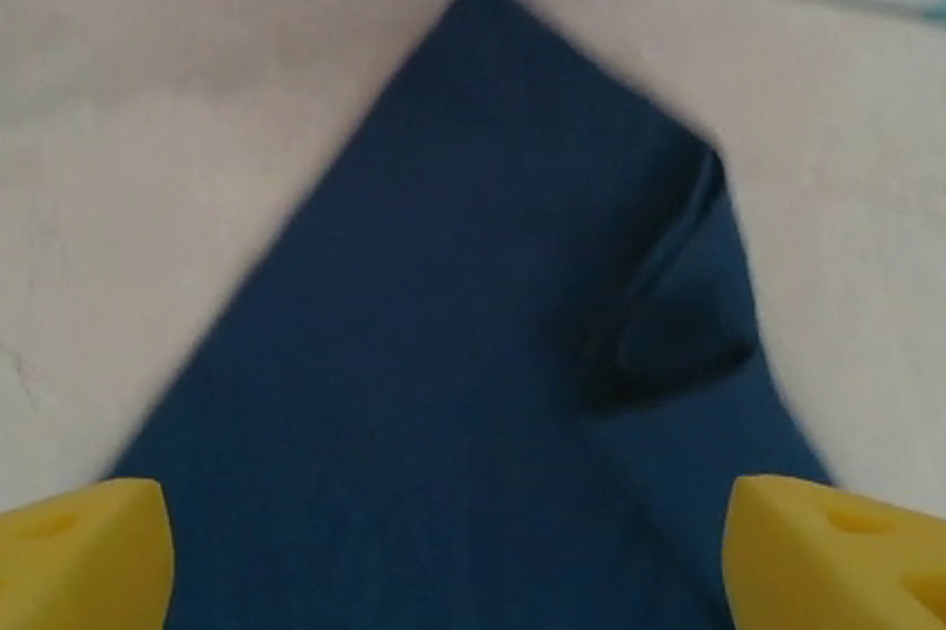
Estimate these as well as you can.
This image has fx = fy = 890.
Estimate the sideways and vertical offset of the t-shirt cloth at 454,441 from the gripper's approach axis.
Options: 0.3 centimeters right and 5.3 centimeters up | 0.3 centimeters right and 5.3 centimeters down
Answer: 0.3 centimeters right and 5.3 centimeters down
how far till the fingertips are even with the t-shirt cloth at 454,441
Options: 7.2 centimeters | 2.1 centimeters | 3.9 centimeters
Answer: 7.2 centimeters
